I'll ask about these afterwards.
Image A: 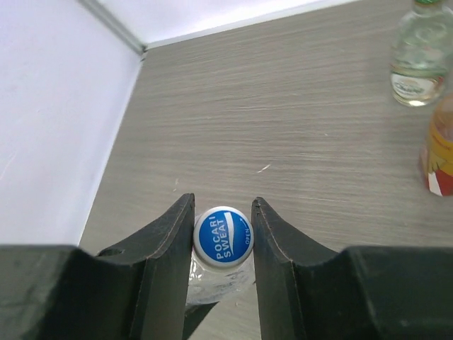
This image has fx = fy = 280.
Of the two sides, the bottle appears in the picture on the right.
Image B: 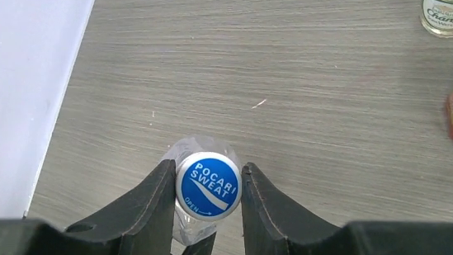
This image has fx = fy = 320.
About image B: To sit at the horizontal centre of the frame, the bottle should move left.
